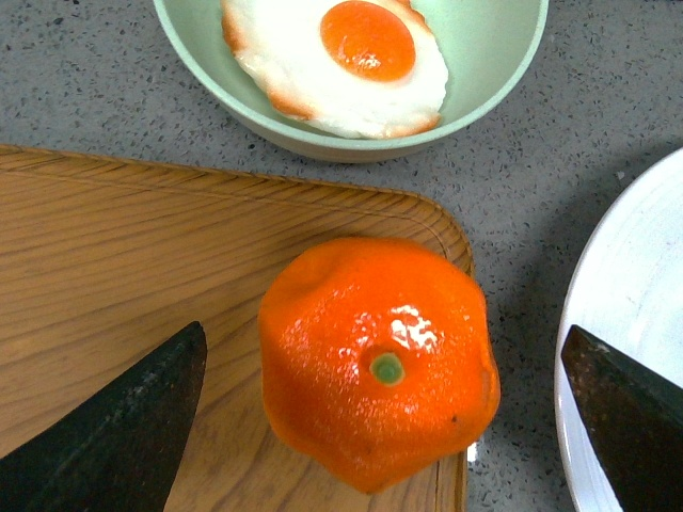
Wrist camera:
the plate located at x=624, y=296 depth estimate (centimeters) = 15.8
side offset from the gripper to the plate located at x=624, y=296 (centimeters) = 9.6 to the right
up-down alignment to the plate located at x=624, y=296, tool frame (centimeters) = 2.3 down
